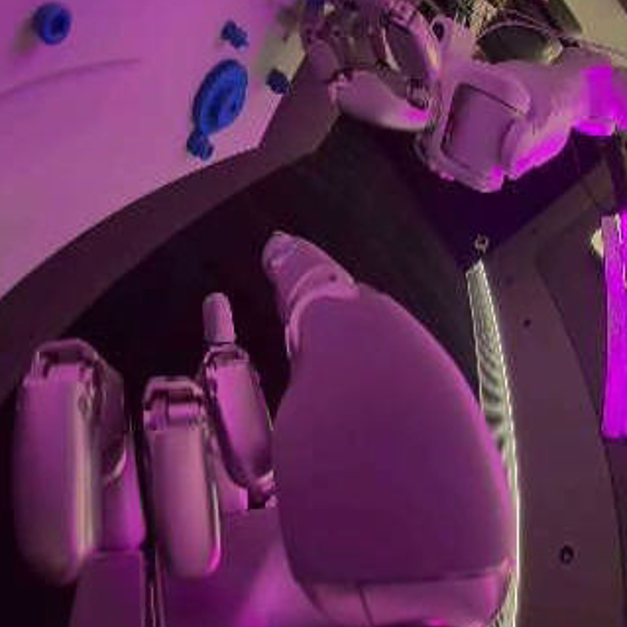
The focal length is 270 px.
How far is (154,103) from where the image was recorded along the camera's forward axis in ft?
0.478

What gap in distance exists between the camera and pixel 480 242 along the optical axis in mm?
2618

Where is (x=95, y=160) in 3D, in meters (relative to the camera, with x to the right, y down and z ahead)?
(-0.140, -0.086, 0.127)

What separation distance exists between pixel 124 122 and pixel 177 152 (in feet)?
0.271

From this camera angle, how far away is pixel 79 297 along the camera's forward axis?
0.652ft

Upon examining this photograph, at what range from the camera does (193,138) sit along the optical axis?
0.211 meters

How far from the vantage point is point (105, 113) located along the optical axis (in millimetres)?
112

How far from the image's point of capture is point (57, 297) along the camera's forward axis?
16.5cm

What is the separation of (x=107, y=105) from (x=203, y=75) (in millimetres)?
87

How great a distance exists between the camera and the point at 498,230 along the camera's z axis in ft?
8.242

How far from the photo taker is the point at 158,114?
15.8cm

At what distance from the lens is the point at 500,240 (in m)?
2.546

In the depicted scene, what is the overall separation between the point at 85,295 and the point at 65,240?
0.294 ft

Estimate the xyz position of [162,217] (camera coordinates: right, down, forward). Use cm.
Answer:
(-17.6, -9.6, 27.6)

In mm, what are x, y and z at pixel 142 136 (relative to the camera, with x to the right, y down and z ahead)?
(-123, -110, 157)

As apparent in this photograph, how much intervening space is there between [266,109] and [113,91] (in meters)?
0.233
